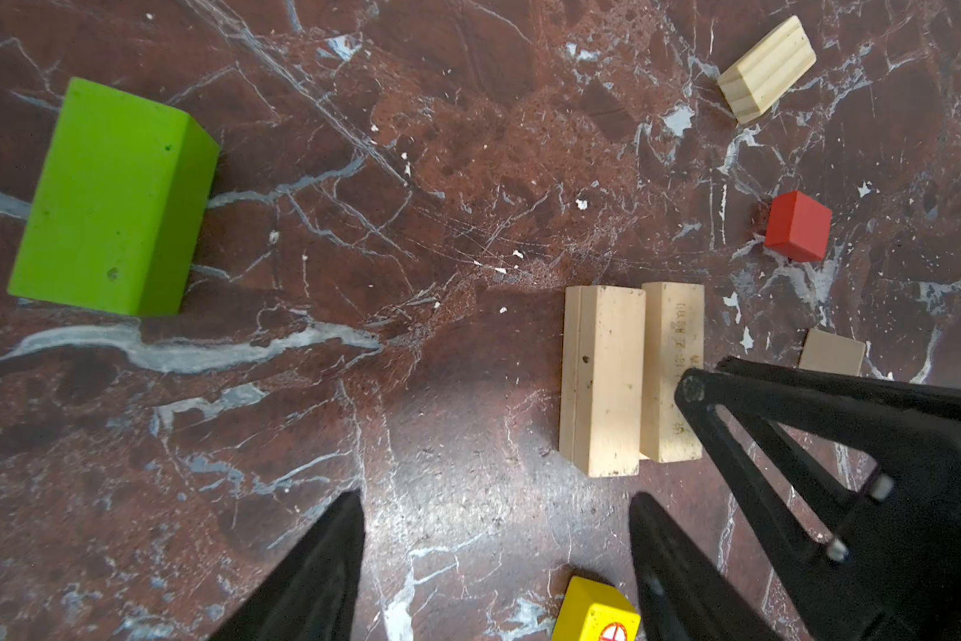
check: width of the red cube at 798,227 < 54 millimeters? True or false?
True
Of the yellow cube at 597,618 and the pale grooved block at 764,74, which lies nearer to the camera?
yellow cube
